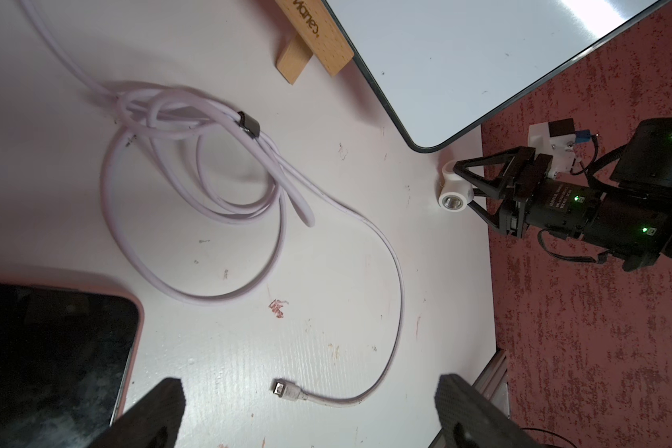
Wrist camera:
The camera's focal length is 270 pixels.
the wooden stand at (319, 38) left/right from fingers: right: 0.6cm
remaining fingertip advance to the dark clip: 12.3cm
the phone side relative to gripper (left/right): left
gripper-frame vertical shift to the wooden stand: up: 11.7cm
the dark clip left/right of gripper: left
Own-frame vertical TCP shift toward the dark clip: up
